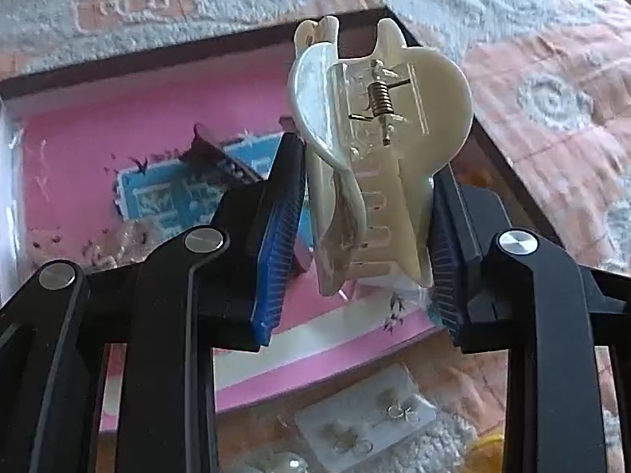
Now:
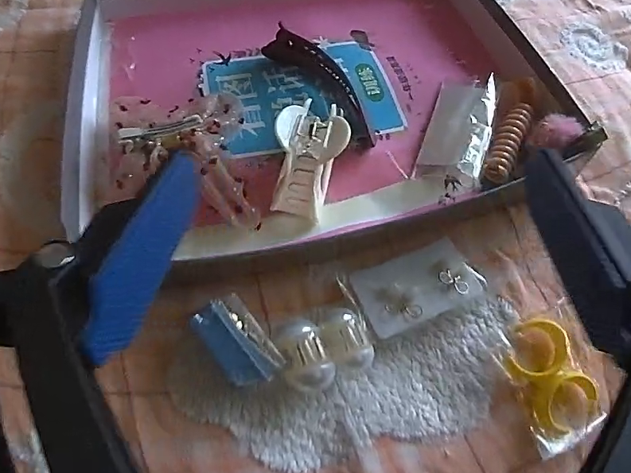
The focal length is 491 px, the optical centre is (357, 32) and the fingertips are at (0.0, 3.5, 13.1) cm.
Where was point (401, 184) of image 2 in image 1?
[341, 310]
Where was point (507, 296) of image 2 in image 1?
[463, 413]
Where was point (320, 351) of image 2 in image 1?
out of view
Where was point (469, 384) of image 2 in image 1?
out of view
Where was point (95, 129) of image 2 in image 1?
[13, 260]
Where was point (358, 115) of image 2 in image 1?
[289, 230]
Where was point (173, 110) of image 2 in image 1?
[87, 246]
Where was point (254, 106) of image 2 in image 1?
[174, 228]
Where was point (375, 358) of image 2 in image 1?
out of view
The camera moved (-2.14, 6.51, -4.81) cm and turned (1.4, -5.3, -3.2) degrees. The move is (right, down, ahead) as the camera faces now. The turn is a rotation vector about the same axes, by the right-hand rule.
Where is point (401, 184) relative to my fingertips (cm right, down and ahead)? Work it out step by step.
In image 1: (341, 310)
Lens distortion: too large to triangulate
Depth ≈ 27.8 cm
Right of the camera ≈ 2.6 cm
Down from the camera ≈ 9.0 cm
Offset = (right, down, depth) - fingertips = (2.6, 9.0, 27.8) - (0.0, 3.5, 13.1) = (2.6, 5.5, 14.7) cm
Would the fingertips close on that exact spot? no
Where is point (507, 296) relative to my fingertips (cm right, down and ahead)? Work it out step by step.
In image 1: (463, 413)
Lens distortion: too large to triangulate
Depth ≈ 23.8 cm
Right of the camera ≈ 8.4 cm
Down from the camera ≈ 14.9 cm
Offset = (right, down, depth) - fingertips = (8.4, 14.9, 23.8) - (0.0, 3.5, 13.1) = (8.4, 11.4, 10.7) cm
Would the fingertips close on that exact spot? no
